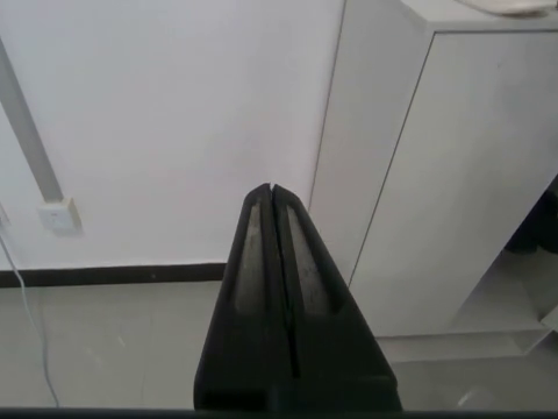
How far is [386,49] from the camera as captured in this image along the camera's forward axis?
530 millimetres

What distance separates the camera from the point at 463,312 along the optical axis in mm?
995

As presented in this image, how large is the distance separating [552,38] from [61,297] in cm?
116.1

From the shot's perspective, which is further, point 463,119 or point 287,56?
point 287,56

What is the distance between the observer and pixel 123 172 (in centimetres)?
82.6

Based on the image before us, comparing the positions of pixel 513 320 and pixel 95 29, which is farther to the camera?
pixel 513 320

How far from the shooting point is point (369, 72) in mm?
588

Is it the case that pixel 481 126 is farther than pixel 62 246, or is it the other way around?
pixel 62 246

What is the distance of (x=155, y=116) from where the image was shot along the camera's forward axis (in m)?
0.757

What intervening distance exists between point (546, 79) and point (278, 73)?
427mm

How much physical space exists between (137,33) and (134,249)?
0.555 m

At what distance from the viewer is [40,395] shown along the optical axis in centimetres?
84.1

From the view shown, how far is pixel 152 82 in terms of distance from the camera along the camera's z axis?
0.711 meters

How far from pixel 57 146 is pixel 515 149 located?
82.9cm

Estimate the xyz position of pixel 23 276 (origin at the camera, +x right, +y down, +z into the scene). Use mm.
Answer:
(-705, 185, 963)

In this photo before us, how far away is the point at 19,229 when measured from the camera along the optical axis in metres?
0.873

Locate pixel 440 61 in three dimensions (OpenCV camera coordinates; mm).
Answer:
(184, -171, 455)

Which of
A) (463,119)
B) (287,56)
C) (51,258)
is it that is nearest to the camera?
(463,119)

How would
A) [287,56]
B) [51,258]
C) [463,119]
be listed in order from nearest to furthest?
[463,119]
[287,56]
[51,258]

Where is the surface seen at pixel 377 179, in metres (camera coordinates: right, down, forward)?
(0.144, -0.044, 0.584)

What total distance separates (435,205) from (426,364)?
0.625 metres

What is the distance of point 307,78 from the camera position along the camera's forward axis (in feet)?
2.503

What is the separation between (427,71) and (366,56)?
0.516 ft
